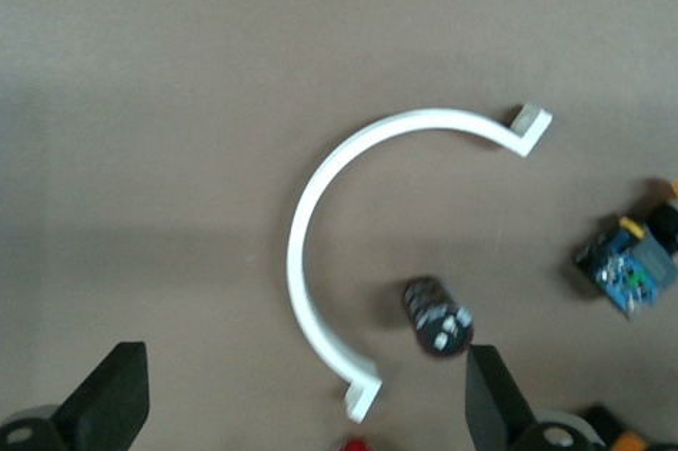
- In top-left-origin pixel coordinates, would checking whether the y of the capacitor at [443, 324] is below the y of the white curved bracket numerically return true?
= no
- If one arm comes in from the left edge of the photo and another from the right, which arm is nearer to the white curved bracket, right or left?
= right
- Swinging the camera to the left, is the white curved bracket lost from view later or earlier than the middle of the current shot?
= earlier
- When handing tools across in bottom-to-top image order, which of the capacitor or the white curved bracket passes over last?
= the white curved bracket
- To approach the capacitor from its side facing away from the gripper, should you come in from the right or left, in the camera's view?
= right
